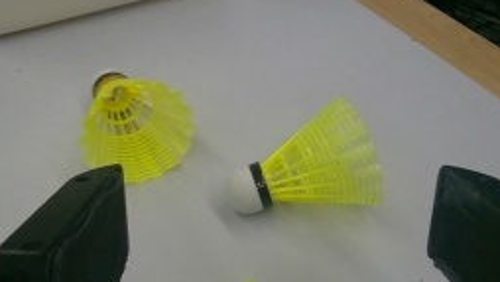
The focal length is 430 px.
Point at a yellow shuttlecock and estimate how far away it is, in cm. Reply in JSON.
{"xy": [138, 119], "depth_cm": 25.9}
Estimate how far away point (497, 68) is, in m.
0.382
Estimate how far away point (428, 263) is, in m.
0.238
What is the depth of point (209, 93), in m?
0.308
